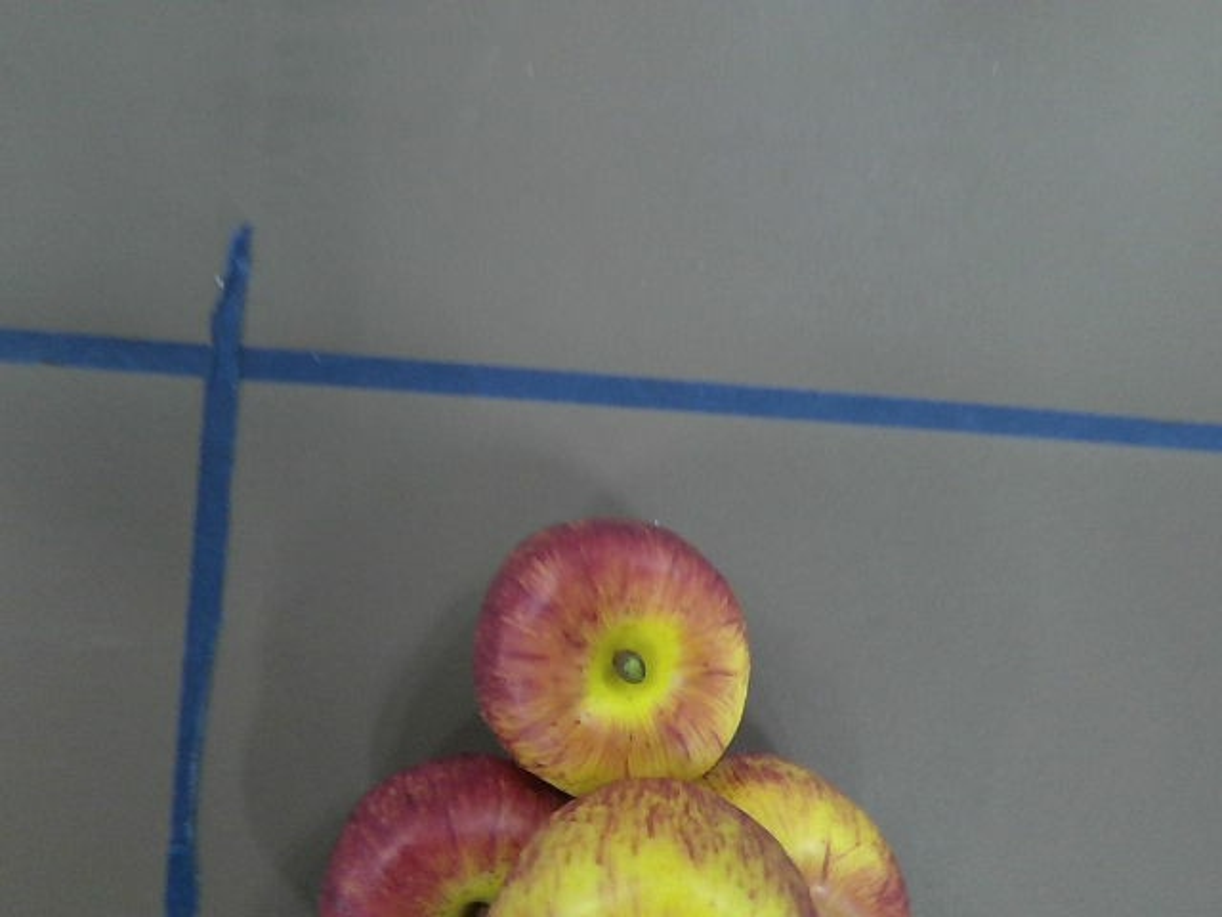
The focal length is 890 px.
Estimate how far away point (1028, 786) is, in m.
0.274
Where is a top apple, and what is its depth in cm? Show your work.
Position in the image: (613, 660)
Edge pixels: (475, 671), (746, 634)
Apparent size = √((746 − 475)² + (671 − 634)²) = 274 px
Real size ≈ 6.4 cm
Distance = focal length × real size ÷ apparent size = 890 × 6.4 ÷ 274 = 20.8 cm
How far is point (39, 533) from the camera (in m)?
0.243
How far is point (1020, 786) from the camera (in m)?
0.274
